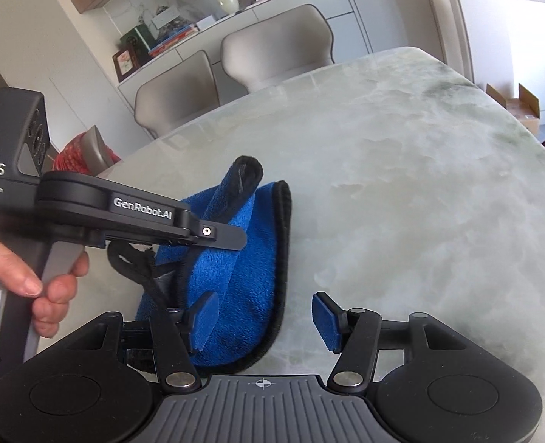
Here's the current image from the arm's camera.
In this image, the depth of point [412, 326] is roughly 3.1 inches.
From the camera's viewpoint, the farther of point [459, 136] and point [101, 302] is point [101, 302].
Point [412, 326] lies at a distance from point [135, 346] of about 3.6 inches.
From point [101, 302] to point [333, 275] it is 11.6 inches.
Of point [99, 105] and point [135, 346], the lower depth value goes to point [135, 346].
